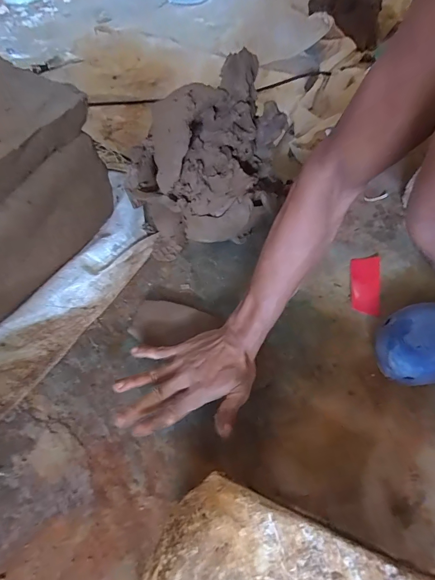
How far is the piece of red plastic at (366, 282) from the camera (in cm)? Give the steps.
Edge pixels: (373, 255), (373, 316)
Actual span ≈ 10.1 cm
Apparent span = 316 − 255 = 61 px
Focal length ≈ 330 px
Depth = focal length × actual span ÷ apparent span = 330 × 10.1 ÷ 61 = 54.6 cm
